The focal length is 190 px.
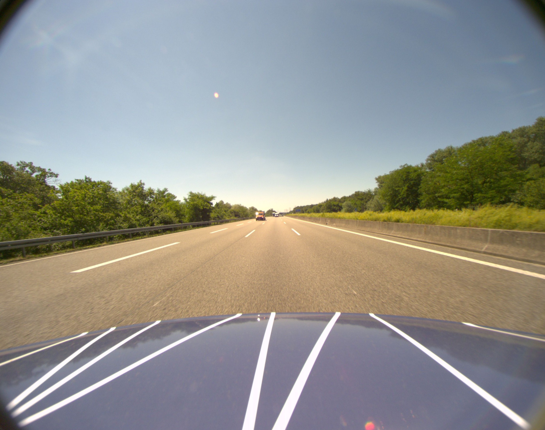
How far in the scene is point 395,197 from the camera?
48963 millimetres

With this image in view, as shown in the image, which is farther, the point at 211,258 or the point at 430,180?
the point at 430,180

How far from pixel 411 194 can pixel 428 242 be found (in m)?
44.7

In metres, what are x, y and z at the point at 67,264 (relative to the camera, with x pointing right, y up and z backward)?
(-7.86, -1.82, -7.30)

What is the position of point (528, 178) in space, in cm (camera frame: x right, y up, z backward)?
(3716, 559, -2792)

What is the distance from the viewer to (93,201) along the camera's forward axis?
17212 millimetres

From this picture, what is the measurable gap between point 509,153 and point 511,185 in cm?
588

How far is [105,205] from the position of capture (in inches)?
643

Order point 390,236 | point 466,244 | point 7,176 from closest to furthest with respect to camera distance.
point 466,244 < point 390,236 < point 7,176

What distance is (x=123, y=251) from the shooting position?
994 centimetres

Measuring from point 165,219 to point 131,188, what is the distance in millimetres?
8655

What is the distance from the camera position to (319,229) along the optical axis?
18501mm

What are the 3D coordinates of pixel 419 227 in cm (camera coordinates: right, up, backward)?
(716, -49, -941)

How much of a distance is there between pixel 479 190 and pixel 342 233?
3137 cm

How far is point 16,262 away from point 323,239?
14058 millimetres

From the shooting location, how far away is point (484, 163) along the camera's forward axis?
2959cm

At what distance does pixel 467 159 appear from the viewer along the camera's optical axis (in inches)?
1192

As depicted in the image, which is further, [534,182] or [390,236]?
[534,182]

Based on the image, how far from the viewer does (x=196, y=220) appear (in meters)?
29.1

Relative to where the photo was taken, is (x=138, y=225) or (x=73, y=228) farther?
(x=138, y=225)

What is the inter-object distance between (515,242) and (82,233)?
20702 mm

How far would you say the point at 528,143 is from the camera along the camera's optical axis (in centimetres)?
6944

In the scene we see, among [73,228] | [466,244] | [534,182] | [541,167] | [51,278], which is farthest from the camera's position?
[541,167]
